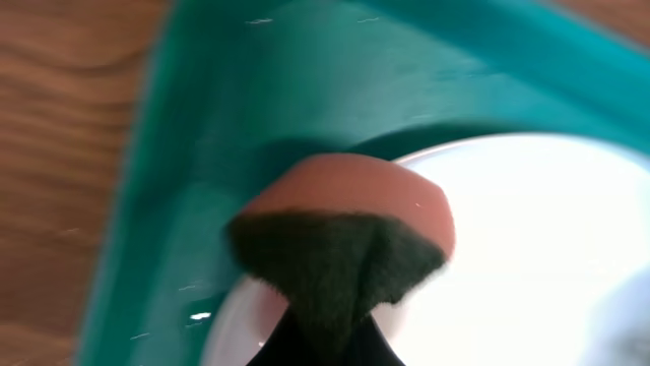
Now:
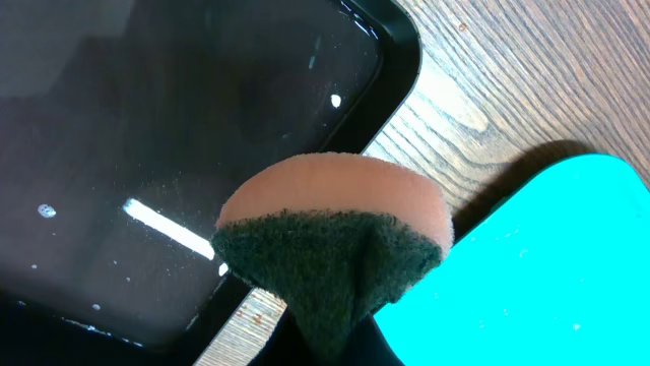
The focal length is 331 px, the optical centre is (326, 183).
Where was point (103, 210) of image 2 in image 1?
out of view
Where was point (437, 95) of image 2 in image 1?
out of view
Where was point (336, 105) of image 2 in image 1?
out of view
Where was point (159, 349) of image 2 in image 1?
out of view
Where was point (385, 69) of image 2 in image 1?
out of view
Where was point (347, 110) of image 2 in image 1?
out of view
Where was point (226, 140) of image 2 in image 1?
out of view
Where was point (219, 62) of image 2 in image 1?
out of view
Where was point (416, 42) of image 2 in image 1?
out of view
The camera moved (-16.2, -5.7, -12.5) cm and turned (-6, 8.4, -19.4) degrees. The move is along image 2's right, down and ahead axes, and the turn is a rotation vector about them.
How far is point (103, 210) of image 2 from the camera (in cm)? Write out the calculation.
In image 1: out of view, so can't triangulate
Depth ≈ 19.1 cm
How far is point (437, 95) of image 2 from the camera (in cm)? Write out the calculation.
In image 1: out of view, so can't triangulate
Depth ≈ 18.8 cm
